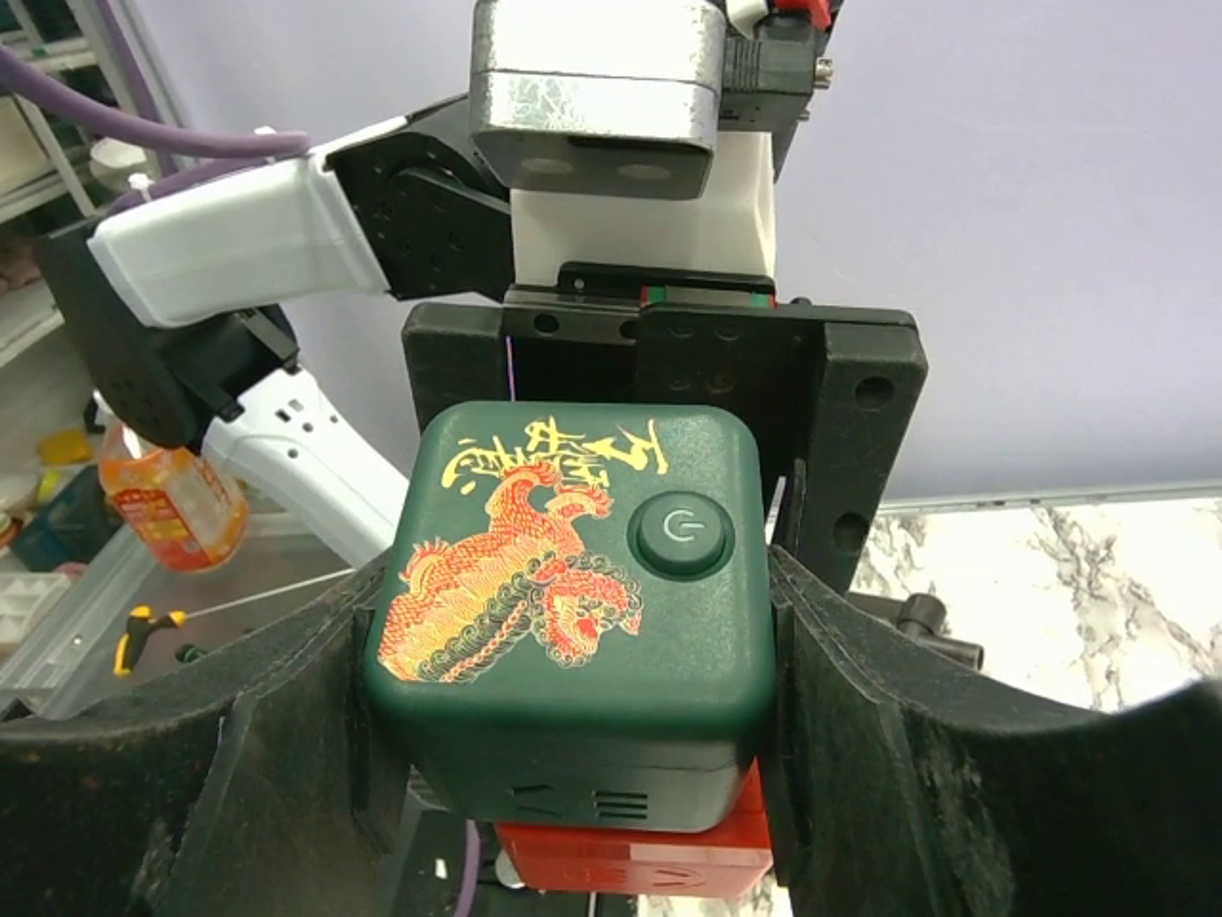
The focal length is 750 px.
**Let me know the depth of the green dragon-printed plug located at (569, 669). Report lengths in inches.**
Estimated at 3.8 in.

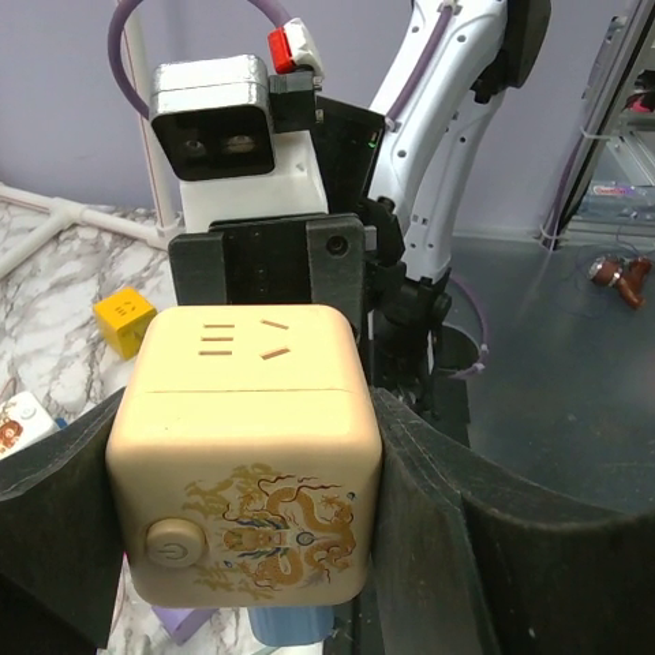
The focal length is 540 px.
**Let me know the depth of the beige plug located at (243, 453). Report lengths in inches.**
Estimated at 4.0 in.

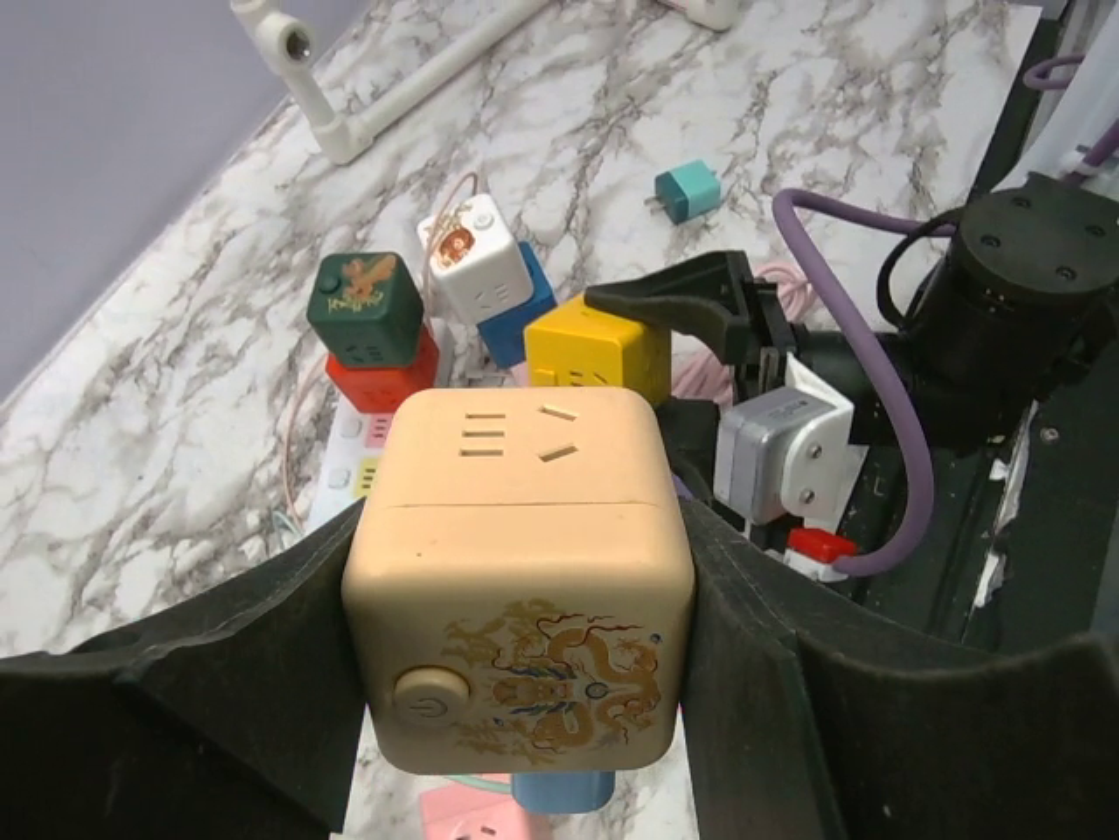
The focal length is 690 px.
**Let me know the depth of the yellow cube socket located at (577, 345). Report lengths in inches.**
Estimated at 13.6 in.

